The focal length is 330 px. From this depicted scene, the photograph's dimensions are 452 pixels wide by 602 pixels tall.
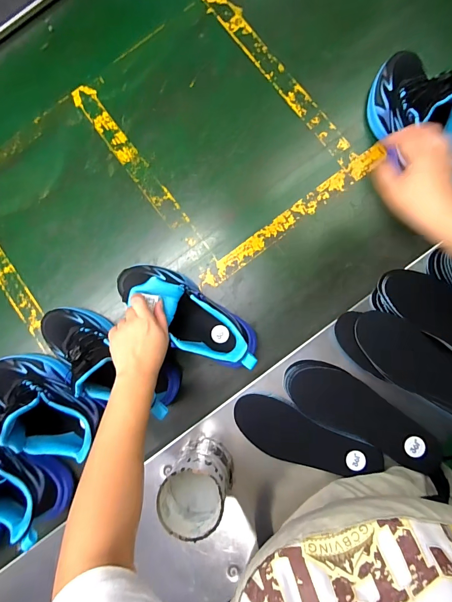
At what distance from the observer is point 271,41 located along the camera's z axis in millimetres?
612

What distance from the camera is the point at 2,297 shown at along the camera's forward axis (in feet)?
1.946

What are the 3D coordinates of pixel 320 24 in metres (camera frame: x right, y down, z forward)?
(0.172, -0.502, 0.603)

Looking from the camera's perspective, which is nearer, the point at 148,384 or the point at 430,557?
the point at 430,557

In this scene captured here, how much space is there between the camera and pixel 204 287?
1.839 feet

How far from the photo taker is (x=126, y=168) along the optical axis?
589 millimetres

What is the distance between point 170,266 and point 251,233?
0.149 metres

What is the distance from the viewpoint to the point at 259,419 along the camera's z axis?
49.5cm

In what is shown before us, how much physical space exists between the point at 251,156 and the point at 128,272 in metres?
0.289

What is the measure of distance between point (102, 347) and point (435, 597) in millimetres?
406

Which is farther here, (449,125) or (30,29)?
(30,29)

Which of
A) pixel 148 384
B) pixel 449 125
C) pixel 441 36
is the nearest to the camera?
pixel 148 384

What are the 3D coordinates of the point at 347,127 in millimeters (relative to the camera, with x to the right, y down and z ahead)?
(212, -301, 578)

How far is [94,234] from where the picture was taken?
57.9 cm

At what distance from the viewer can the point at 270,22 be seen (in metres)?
0.614

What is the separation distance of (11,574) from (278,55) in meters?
1.030

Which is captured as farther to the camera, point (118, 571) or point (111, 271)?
point (111, 271)

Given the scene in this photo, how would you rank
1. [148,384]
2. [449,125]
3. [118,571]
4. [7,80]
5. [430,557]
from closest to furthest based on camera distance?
[430,557], [118,571], [148,384], [449,125], [7,80]

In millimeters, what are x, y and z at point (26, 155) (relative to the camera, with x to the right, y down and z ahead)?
(-365, -266, 609)

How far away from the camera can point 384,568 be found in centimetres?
22.5

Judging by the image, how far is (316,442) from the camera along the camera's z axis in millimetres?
490

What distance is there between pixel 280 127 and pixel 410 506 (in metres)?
0.563

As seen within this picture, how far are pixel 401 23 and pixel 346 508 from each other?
0.747 meters
